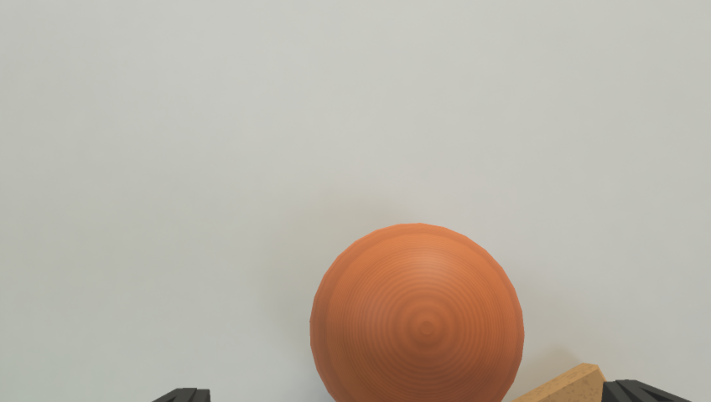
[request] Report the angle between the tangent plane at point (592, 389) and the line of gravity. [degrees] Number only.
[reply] 90
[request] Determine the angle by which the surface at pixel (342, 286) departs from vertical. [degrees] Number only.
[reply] 40
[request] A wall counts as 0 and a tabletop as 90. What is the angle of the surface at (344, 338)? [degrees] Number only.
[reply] 51
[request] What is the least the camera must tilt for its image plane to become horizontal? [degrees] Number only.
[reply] 12
